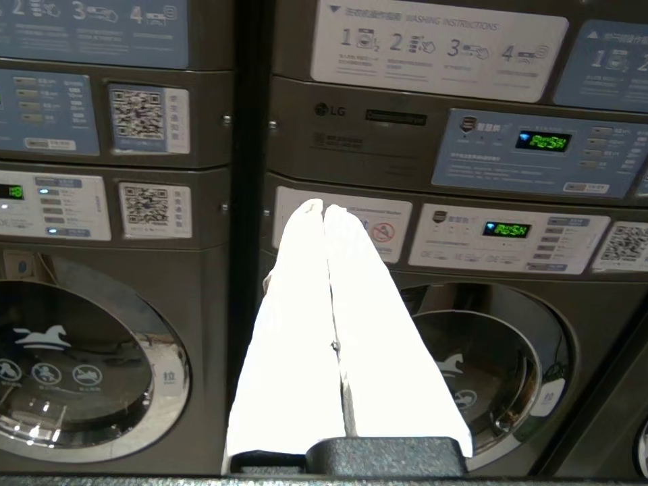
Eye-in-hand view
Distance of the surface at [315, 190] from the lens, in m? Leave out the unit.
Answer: 0.628
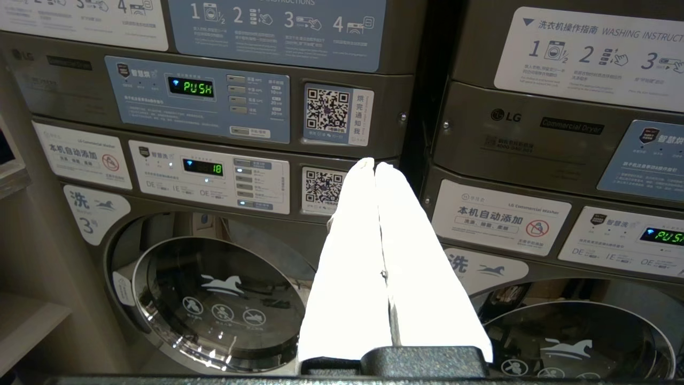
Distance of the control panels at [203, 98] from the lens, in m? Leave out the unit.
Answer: 0.523
